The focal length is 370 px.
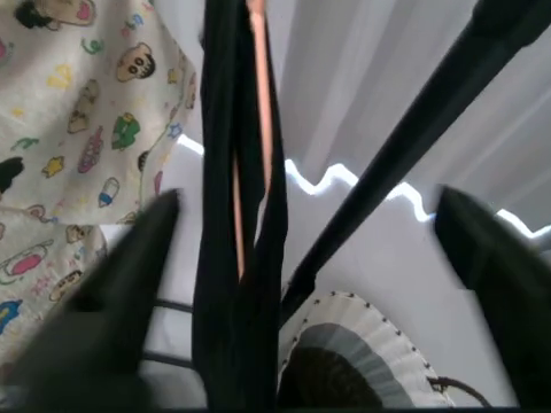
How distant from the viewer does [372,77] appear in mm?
902

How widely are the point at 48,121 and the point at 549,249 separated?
5.238 feet

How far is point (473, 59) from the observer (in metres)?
0.140

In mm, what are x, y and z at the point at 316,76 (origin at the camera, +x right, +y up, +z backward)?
(102, 327, -937)

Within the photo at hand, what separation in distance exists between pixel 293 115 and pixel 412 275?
66.1 centimetres

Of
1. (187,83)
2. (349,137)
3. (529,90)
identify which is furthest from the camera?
(349,137)

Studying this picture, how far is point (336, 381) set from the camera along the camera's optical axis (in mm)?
998

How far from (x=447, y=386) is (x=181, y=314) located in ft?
2.367

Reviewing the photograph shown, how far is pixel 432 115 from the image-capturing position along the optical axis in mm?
174

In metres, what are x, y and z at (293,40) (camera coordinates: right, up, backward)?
(0.041, 0.380, -0.854)

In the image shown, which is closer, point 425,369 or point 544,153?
point 425,369

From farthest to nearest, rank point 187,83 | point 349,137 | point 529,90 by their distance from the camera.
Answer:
point 349,137, point 529,90, point 187,83

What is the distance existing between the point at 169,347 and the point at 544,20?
1109mm

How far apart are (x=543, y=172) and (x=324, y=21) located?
83.2 cm

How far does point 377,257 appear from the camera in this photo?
1.253 m

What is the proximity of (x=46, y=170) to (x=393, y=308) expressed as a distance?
1091 millimetres

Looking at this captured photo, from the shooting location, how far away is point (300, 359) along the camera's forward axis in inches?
38.08

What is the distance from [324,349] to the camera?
3.121ft

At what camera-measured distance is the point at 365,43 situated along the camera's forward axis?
2.677ft

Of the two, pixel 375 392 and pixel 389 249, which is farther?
pixel 389 249

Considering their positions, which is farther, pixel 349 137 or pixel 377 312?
pixel 349 137

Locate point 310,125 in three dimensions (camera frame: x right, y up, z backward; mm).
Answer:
(103, 239, -1106)

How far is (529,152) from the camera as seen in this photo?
3.427ft
